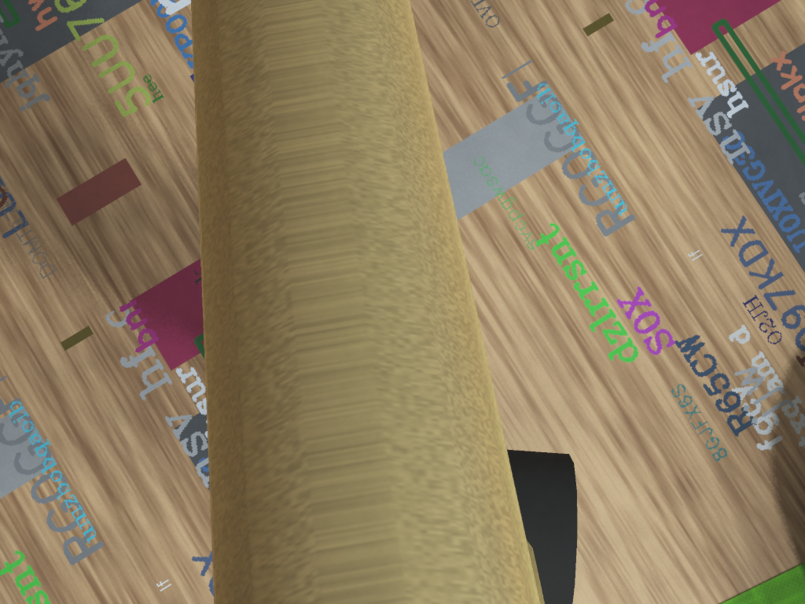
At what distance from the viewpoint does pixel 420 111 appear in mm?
263

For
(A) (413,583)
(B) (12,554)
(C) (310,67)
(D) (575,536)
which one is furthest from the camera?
(B) (12,554)

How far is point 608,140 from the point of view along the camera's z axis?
628 millimetres

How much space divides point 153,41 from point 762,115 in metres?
0.284

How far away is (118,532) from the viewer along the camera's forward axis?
23.73 inches

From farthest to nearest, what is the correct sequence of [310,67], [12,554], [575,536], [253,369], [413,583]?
[12,554], [575,536], [310,67], [253,369], [413,583]

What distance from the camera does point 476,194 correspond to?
625 mm

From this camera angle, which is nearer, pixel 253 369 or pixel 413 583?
pixel 413 583

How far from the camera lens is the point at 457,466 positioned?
20.0 centimetres

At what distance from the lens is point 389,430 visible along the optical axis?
20.0cm

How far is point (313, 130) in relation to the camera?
0.244 meters

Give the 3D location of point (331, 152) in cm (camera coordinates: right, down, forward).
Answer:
(-1.3, -2.6, 24.0)

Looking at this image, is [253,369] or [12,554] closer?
[253,369]

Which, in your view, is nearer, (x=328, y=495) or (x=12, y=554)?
(x=328, y=495)

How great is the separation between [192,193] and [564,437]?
0.662 ft

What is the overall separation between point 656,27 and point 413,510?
1.594 ft

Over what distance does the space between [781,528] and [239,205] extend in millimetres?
430

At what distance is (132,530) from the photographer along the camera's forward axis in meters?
0.603

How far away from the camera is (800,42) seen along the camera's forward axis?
0.635 metres

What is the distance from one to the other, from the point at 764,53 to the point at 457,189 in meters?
0.157

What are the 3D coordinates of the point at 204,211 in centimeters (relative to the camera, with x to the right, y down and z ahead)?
(-3.6, -1.7, 25.1)

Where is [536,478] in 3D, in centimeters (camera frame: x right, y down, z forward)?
(4.1, 5.4, 41.8)

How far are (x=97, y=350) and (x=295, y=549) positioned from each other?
0.442m
